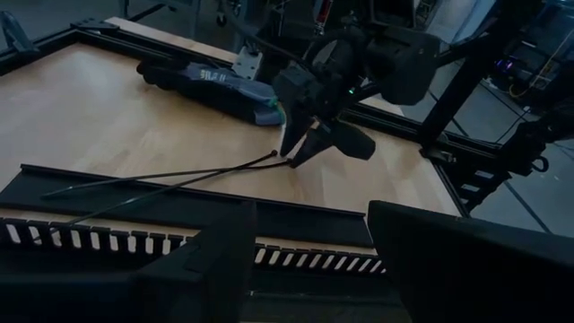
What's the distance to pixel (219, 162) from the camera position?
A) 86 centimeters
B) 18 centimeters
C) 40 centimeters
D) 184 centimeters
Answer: C) 40 centimeters
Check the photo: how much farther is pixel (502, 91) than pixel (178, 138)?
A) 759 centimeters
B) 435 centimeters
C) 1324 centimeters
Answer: B) 435 centimeters
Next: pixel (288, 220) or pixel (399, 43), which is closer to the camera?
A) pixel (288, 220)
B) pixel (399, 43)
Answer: B) pixel (399, 43)
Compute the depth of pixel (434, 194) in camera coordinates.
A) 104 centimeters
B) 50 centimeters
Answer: B) 50 centimeters
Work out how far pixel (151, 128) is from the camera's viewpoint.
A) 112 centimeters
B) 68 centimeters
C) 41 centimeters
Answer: C) 41 centimeters
